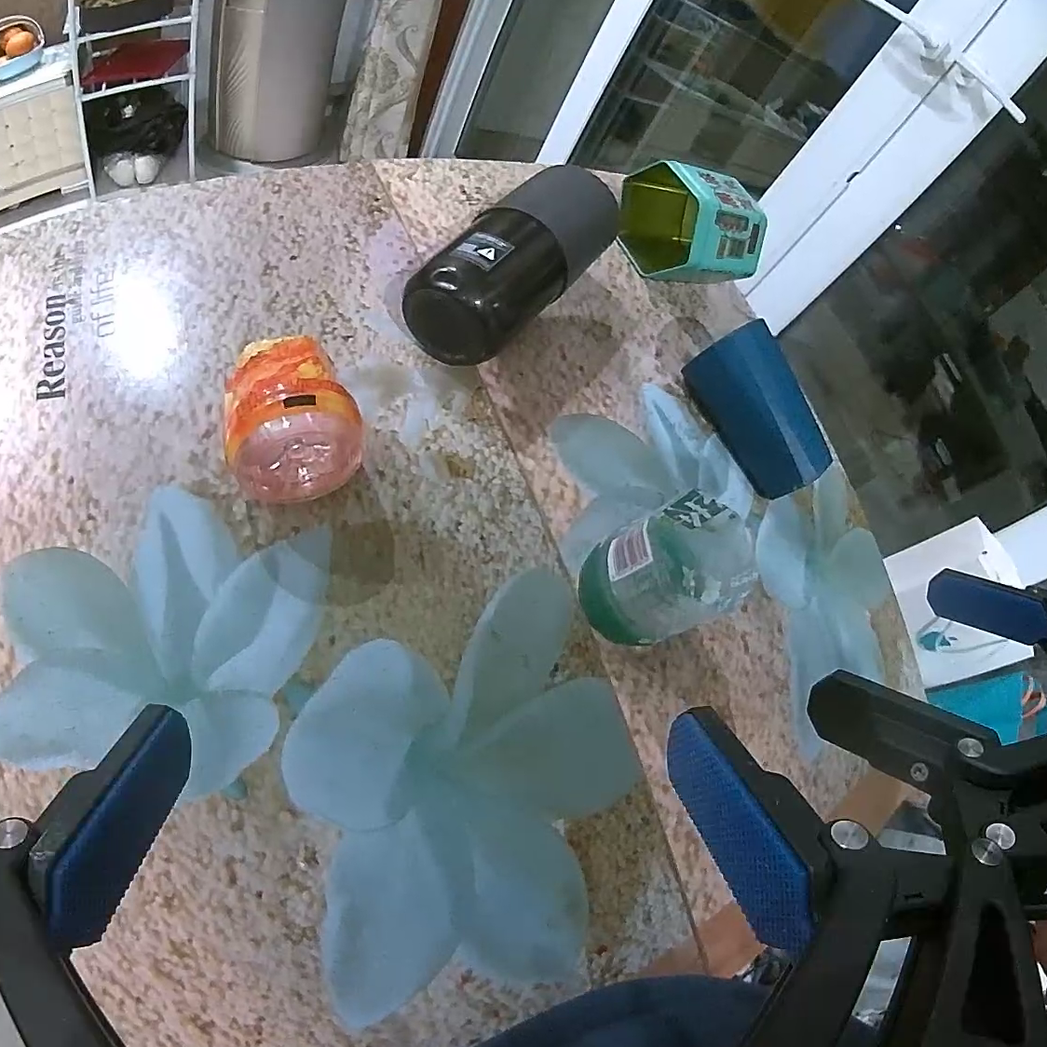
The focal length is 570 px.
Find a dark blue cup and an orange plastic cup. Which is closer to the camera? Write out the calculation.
Dark blue cup: at (758, 409), depth: about 33.3 cm
Orange plastic cup: at (290, 418), depth: about 22.6 cm
Compare the depths: 22.6 < 33.3
Closer to the camera: orange plastic cup
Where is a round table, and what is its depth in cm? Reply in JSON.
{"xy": [280, 239], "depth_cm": 34.1}
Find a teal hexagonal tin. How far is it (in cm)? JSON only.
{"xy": [694, 224], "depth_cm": 34.8}
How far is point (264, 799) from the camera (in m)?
0.233
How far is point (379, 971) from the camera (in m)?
0.217
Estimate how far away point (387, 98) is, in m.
1.157
